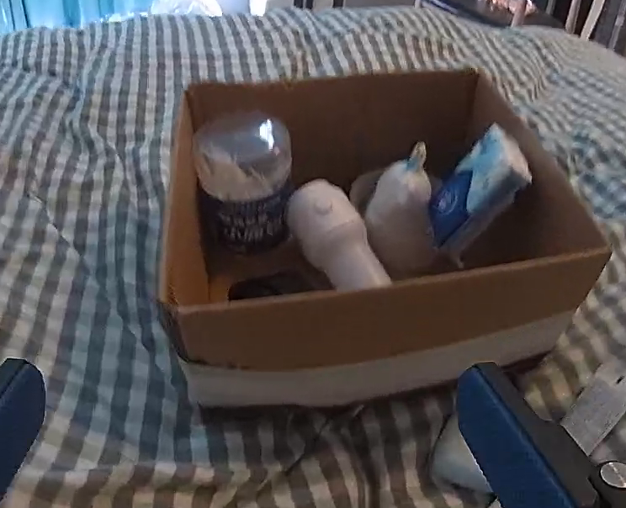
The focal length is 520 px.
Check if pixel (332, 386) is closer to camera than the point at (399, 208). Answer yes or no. yes
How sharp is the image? Soft and somewhat blurry.
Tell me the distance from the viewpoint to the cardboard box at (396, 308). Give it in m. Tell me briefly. Around 0.216 metres.
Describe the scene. An open brown container sits on checkered fabric, holding a clear-topped tub with a dark label, a pale handheld object, a whitish rounded item and a blue and white packet. Two blue gripper fingers show at the bottom of the view, and a bright patch is visible at the top left.
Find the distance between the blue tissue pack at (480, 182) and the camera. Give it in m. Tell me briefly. Roughly 0.290 metres from the viewpoint.
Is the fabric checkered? Yes, it is checkered.
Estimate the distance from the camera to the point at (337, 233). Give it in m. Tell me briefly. Estimated at 0.314 metres.
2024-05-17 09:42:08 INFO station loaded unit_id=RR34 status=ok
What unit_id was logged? The logged unit_id is RR34.
